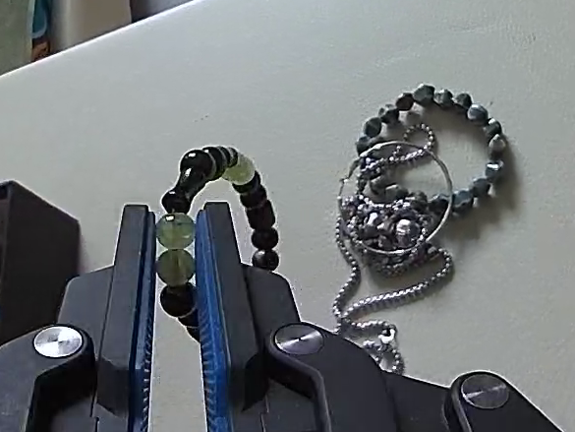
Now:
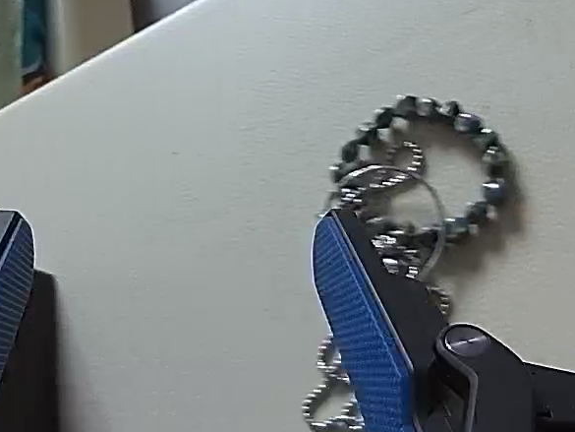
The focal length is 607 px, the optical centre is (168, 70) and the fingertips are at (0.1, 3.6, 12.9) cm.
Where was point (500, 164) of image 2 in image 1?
[501, 150]
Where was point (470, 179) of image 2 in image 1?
[475, 160]
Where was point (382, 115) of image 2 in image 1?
[403, 99]
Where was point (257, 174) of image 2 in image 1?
[279, 142]
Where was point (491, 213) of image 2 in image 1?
[492, 190]
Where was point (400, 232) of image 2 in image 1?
[413, 199]
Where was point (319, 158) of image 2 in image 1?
[340, 132]
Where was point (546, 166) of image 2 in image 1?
[539, 158]
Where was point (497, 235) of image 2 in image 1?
[495, 210]
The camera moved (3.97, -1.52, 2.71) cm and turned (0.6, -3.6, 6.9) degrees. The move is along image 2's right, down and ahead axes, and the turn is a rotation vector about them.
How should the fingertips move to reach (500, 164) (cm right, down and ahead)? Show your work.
Match in image 1: (501, 150)
Lens distortion: too large to triangulate
Depth ≈ 19.0 cm
Right of the camera ≈ 11.8 cm
Down from the camera ≈ 3.3 cm
From the fingertips = (right, down, depth) − fingertips = (11.8, 3.3, 19.0) − (0.1, 3.6, 12.9) = (11.7, -0.3, 6.1) cm
If I closed now, would that point be between the fingertips? no
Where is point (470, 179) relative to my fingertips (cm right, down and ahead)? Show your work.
Match in image 1: (475, 160)
Lens distortion: too large to triangulate
Depth ≈ 20.2 cm
Right of the camera ≈ 11.2 cm
Down from the camera ≈ 4.0 cm
From the fingertips = (right, down, depth) − fingertips = (11.2, 4.0, 20.2) − (0.1, 3.6, 12.9) = (11.1, 0.4, 7.3) cm
If I closed now, would that point be between the fingertips? no
